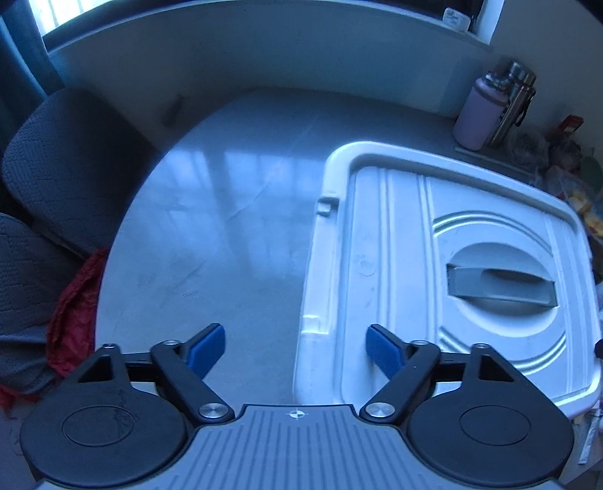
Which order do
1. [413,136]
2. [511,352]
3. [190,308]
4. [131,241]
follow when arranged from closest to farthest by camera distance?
[511,352]
[190,308]
[131,241]
[413,136]

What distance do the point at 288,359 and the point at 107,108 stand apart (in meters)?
0.846

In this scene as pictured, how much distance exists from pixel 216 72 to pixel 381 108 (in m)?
0.412

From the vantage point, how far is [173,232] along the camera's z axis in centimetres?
40.0

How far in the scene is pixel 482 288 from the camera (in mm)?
175

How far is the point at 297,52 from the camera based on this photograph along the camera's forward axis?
20.12 inches

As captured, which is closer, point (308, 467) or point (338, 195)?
point (308, 467)

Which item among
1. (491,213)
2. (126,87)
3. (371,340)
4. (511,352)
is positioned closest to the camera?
(371,340)

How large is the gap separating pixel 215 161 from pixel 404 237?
15.48 inches

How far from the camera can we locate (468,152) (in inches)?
20.20

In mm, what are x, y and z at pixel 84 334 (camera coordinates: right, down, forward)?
(-513, 179, 523)

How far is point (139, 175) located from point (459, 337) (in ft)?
2.941

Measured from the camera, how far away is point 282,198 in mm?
434

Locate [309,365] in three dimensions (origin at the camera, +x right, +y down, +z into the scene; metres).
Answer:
(0.007, 0.059, 0.151)

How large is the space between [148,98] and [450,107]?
82.2 cm

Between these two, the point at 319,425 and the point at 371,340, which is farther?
the point at 371,340

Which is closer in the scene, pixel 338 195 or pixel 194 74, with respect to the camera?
pixel 338 195

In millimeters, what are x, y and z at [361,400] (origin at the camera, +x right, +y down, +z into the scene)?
(37, 80, 144)

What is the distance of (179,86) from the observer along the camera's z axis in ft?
1.994

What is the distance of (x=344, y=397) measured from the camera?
0.145 metres

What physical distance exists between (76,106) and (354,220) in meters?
0.830

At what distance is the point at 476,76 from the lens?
448mm

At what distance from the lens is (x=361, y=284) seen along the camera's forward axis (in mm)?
176
